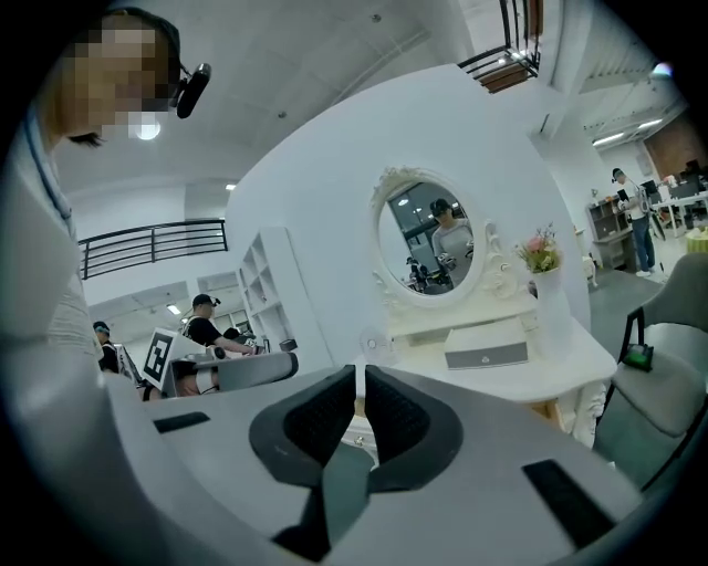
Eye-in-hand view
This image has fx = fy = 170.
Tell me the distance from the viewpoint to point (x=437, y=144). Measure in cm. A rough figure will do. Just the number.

58

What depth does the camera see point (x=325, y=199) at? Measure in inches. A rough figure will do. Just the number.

42

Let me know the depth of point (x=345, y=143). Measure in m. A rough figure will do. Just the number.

0.86

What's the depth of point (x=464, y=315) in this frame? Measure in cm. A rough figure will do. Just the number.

63

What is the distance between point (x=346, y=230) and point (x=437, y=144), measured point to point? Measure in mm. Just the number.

674

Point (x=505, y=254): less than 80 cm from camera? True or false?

true

